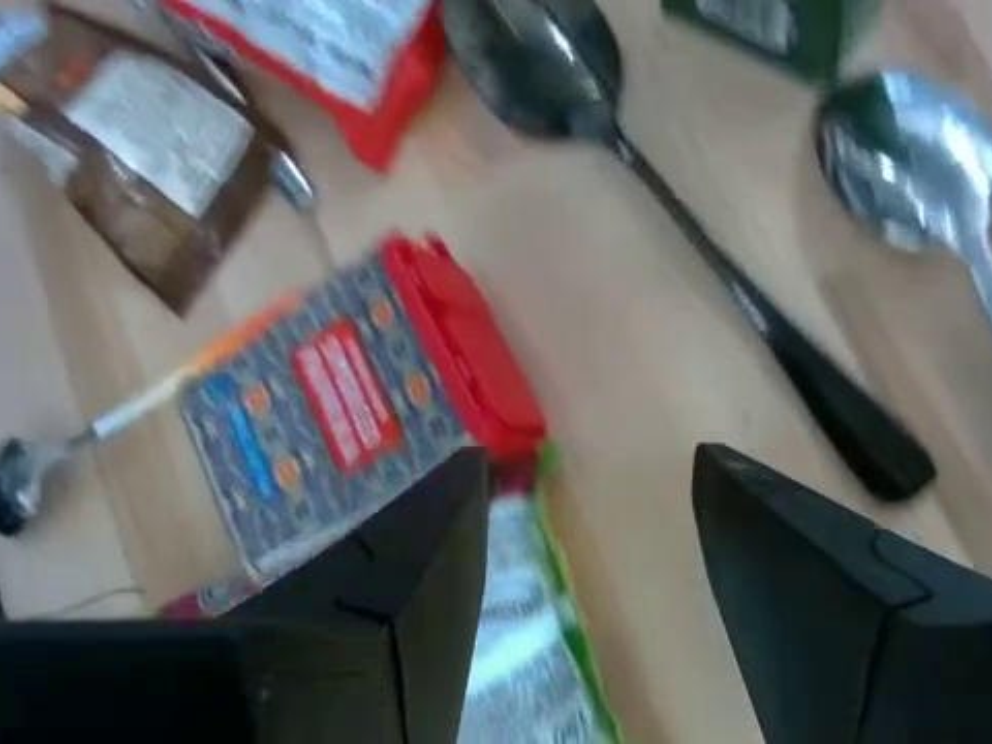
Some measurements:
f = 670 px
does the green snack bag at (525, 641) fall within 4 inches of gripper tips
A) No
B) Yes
B
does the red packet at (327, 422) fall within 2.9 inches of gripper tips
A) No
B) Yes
A
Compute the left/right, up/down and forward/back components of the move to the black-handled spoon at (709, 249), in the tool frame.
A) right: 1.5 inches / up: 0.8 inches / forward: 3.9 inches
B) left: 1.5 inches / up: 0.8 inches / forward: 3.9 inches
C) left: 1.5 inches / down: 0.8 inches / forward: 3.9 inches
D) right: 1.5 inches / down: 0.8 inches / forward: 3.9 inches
A
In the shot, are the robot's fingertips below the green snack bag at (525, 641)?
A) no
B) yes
A
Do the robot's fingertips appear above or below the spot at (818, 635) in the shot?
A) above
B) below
A
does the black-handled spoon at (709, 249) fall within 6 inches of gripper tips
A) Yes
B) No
A
